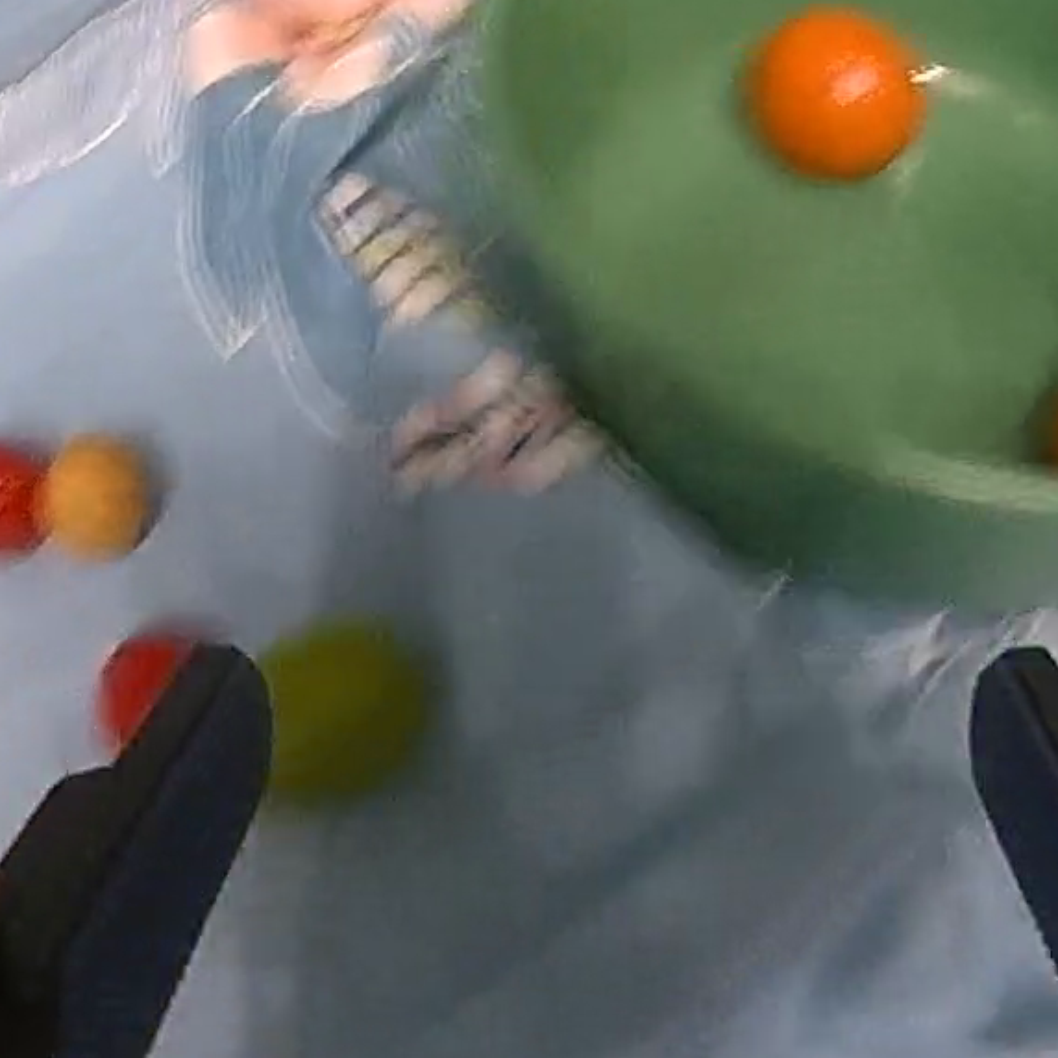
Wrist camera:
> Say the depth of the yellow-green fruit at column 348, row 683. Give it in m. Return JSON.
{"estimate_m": 0.189}
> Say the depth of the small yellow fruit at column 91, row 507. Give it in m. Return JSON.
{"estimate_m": 0.216}
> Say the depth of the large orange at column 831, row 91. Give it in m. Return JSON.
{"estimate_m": 0.277}
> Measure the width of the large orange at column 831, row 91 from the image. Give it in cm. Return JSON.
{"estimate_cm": 4.6}
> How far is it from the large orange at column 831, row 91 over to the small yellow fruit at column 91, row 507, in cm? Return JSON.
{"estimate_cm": 20.0}
